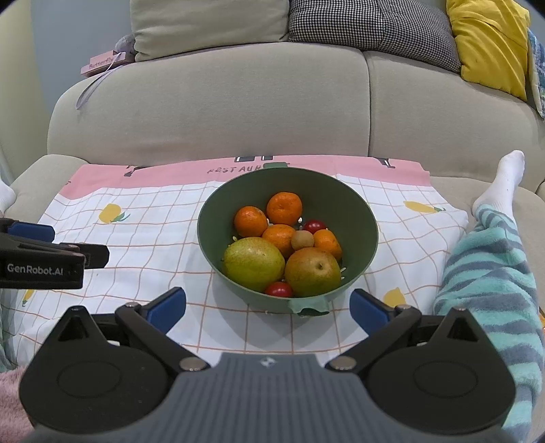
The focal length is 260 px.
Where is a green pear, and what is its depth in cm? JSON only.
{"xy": [253, 263], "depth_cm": 25.8}
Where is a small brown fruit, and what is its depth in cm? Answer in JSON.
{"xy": [301, 240], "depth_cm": 29.2}
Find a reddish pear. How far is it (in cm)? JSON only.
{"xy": [312, 271], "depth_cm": 23.9}
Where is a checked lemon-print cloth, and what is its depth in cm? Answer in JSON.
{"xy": [153, 218], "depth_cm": 39.8}
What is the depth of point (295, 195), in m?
0.337
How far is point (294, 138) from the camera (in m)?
0.543
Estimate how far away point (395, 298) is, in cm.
25.9
